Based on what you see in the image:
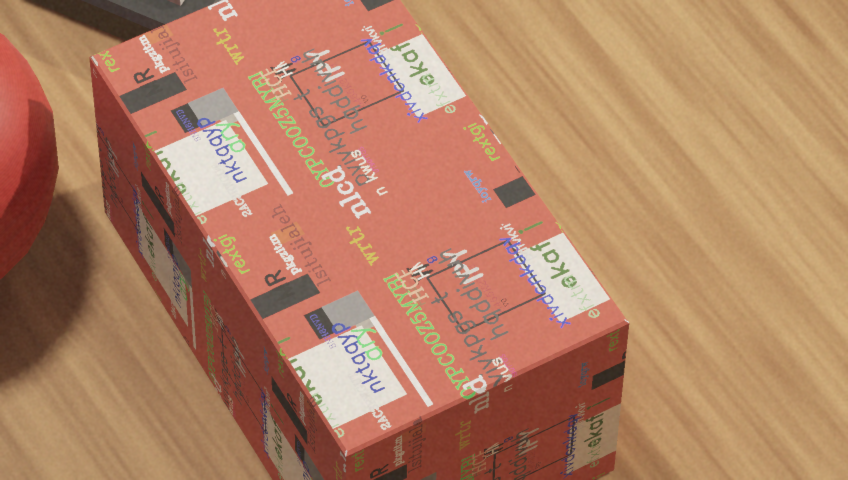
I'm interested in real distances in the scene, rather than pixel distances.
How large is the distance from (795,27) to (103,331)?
21.3 cm

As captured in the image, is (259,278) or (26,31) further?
(26,31)

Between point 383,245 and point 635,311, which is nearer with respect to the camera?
point 383,245

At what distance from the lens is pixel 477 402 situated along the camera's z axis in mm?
890

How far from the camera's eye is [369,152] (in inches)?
36.47

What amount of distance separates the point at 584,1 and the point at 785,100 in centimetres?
6.4

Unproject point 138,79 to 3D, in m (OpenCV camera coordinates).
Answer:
(-0.072, -0.040, 0.938)

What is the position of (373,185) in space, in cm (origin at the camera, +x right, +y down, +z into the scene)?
(-1.2, -1.3, 92.1)

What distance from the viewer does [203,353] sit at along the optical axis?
37.93 inches

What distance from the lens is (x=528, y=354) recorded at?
89.3 cm

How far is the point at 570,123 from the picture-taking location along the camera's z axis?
3.342 ft

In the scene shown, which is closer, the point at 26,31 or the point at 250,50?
the point at 250,50

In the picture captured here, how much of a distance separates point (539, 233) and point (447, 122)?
0.040m

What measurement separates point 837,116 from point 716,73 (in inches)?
1.40

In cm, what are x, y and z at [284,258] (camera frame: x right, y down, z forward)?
(-3.4, 0.4, 90.8)

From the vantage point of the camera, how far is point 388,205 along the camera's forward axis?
91.7 cm

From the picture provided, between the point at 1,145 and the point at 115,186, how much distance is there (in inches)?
1.93

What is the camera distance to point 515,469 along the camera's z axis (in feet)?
3.040

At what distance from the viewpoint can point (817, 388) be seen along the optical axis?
0.971 m

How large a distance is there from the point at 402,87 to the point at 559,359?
0.288ft

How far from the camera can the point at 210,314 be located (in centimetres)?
93.9
